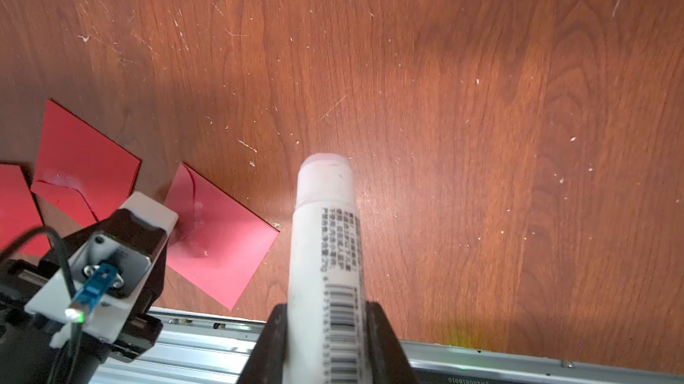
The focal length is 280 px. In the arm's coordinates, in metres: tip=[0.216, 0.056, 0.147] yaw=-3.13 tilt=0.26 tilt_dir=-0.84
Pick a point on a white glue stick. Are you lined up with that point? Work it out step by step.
White glue stick: at (326, 369)
Spot straight below the gripper: (332, 321)
Gap right in the picture ~ 0.003 m
Gap up in the picture ~ 0.008 m, after correcting for the viewing angle (in raw pixels, the point is below the landing spot)
Picture right, in the arm's axes = (cos(yaw), sin(yaw)) = (cos(-3.13), sin(-3.13)) = (-1.000, -0.012)
Picture up, in the arm's axes = (-sin(yaw), cos(yaw)) = (0.012, -1.000)
Move = gap right * picture right + gap up * picture up = 0.003 * (-1.000, -0.012) + 0.008 * (0.012, -1.000) = (-0.003, -0.008) m
New position = tip + move = (0.216, 0.056) + (-0.003, -0.008) = (0.213, 0.048) m
Length of the move = sqrt((-0.003)**2 + (-0.008)**2) = 0.009 m
Lined up (within 0.02 m)? 0.009 < 0.02, so yes
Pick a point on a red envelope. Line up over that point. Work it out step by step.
Red envelope: at (222, 240)
Spot straight below the gripper: (332, 321)
Gap right in the picture ~ -0.130 m
Gap up in the picture ~ -0.067 m, after correcting for the viewing angle (in raw pixels, the point is above the landing spot)
Picture right, in the arm's axes = (cos(yaw), sin(yaw)) = (cos(-3.13), sin(-3.13)) = (-1.000, -0.012)
Picture up, in the arm's axes = (-sin(yaw), cos(yaw)) = (0.012, -1.000)
Move = gap right * picture right + gap up * picture up = -0.130 * (-1.000, -0.012) + (-0.067) * (0.012, -1.000) = (0.129, 0.069) m
New position = tip + move = (0.216, 0.056) + (0.129, 0.069) = (0.345, 0.125) m
Length of the move = sqrt(0.129**2 + 0.069**2) = 0.146 m
Lined up already (within 0.02 m)? 0.146 >= 0.02, so no
